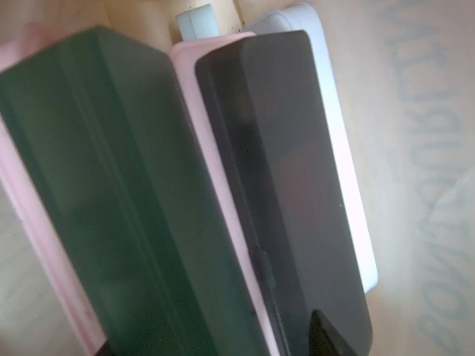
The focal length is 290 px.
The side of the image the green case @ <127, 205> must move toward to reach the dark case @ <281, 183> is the right.
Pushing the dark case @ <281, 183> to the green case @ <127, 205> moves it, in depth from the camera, closer
